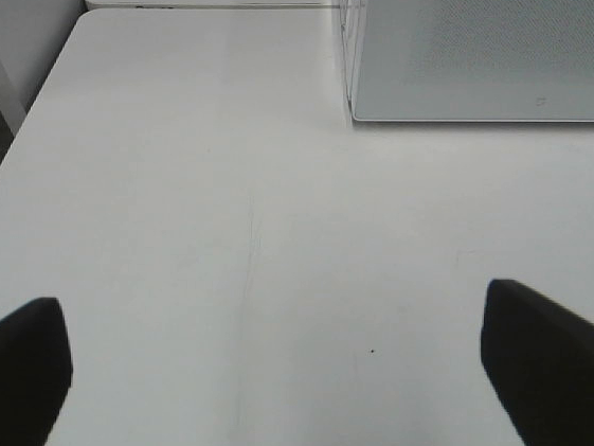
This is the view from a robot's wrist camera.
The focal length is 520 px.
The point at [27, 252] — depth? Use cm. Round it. 44 centimetres
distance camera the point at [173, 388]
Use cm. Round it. 36 centimetres
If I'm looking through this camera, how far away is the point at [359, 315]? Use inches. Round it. 16 inches
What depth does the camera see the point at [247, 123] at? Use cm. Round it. 54 centimetres
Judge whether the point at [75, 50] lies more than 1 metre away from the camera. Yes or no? No
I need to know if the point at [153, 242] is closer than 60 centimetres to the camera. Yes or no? Yes
